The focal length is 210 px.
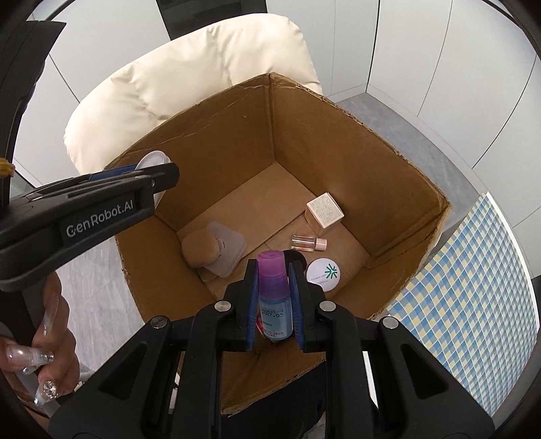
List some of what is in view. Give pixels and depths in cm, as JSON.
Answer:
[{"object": "small square white carton", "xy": [324, 213], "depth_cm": 32.5}, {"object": "cardboard box", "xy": [338, 135], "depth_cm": 23.8}, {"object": "purple cap", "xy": [272, 287], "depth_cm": 10.4}, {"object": "pink cap", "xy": [321, 244], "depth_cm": 33.5}]

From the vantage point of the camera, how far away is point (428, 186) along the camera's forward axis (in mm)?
163

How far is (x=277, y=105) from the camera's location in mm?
298

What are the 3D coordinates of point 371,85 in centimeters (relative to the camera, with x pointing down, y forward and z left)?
(-88.5, 112.0, -68.6)

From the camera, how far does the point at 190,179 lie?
0.324 meters

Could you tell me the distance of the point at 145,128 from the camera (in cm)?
29.6

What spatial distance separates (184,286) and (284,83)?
1.014 feet

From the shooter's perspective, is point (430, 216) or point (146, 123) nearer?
point (430, 216)

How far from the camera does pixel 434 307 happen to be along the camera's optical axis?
0.810ft

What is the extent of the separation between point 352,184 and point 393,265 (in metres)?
0.129

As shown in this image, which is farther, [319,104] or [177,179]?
[319,104]

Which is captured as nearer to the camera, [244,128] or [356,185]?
[356,185]

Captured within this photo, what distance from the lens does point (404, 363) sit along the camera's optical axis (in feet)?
0.136

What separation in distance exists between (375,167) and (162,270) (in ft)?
0.914

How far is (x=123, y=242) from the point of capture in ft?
0.543

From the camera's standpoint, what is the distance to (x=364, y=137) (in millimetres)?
204

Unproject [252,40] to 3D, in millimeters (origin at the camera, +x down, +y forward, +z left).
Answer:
(-320, 285, 36)

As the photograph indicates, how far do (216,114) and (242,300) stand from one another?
26.3 cm
